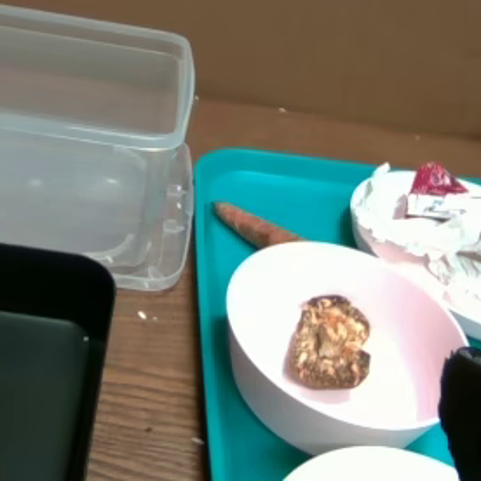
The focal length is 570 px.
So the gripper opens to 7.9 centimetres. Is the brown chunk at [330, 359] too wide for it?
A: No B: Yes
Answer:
A: No
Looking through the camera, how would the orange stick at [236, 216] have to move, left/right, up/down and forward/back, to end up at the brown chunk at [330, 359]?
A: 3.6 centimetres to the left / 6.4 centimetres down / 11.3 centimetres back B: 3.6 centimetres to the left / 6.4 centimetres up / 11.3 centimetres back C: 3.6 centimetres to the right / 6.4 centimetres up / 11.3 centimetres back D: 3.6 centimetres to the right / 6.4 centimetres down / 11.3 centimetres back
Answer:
D: 3.6 centimetres to the right / 6.4 centimetres down / 11.3 centimetres back
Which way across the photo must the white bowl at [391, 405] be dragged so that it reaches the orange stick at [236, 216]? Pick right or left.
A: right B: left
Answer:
B: left
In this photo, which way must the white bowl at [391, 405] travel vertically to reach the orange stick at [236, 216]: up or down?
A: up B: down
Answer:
A: up
